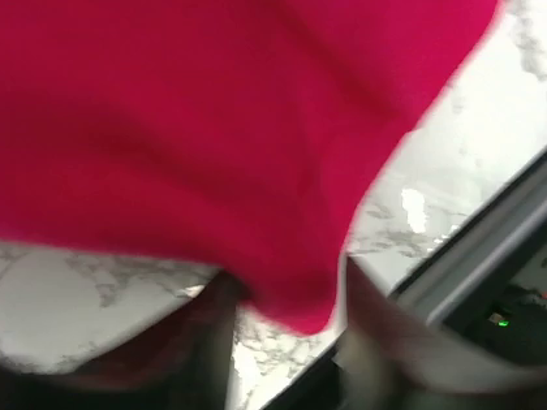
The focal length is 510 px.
Prompt: What is the fingertip distance to the red cloth at pixel (186,76) (cm)? Digits only.
Response: 6.2

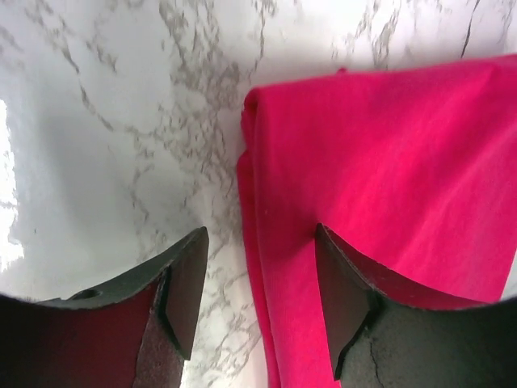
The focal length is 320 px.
Prompt: What is the fingertip distance to the red cloth at pixel (399,159) (cm)? Digits only.
Response: 8.7

